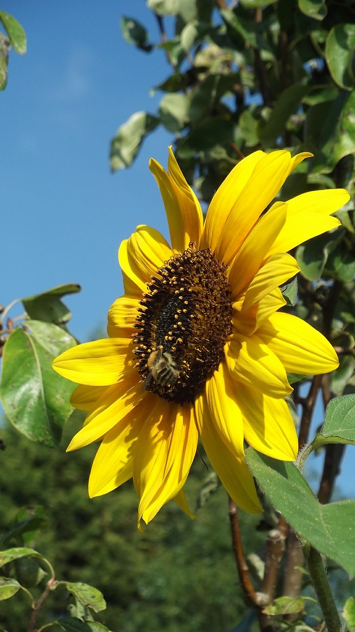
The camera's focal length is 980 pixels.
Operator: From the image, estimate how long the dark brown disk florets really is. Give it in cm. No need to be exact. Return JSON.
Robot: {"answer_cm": 6}
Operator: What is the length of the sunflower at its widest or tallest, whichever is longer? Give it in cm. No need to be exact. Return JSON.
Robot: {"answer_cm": 16}
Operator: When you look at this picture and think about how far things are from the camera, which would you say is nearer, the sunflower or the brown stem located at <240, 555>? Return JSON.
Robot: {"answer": "sunflower"}
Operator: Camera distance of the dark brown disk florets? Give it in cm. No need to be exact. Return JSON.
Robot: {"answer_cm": 41}
